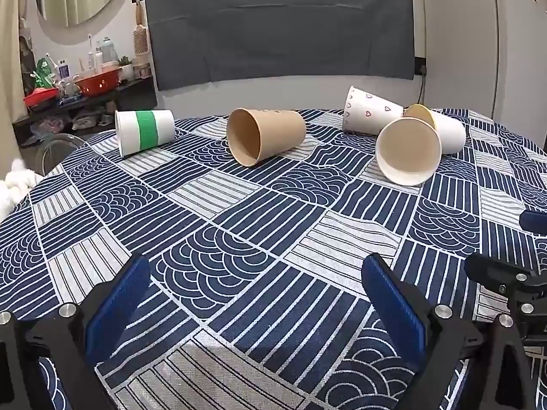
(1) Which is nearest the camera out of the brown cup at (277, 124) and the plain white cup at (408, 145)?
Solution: the plain white cup
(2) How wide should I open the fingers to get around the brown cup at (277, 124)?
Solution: about 5.8 centimeters
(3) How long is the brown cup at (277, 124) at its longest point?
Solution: about 9.8 centimeters
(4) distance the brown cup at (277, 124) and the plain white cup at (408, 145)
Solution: about 15.2 centimeters
